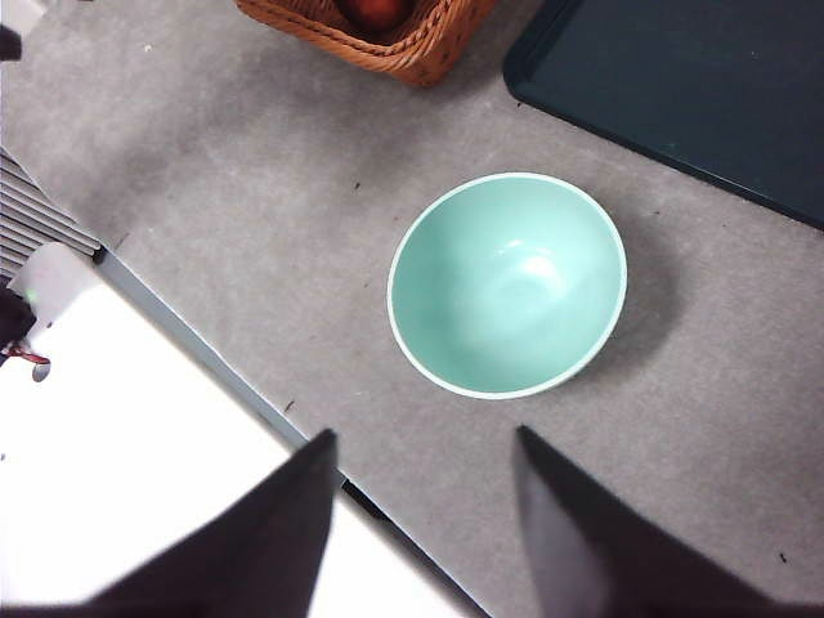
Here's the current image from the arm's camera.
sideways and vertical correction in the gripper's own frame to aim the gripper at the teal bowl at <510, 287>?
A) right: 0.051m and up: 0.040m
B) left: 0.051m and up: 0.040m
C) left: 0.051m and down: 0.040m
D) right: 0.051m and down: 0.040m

D

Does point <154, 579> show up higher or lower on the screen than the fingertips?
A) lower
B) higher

A

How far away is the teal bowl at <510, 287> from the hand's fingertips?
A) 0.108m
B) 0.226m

B

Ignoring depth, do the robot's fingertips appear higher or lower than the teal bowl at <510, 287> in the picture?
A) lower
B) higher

A

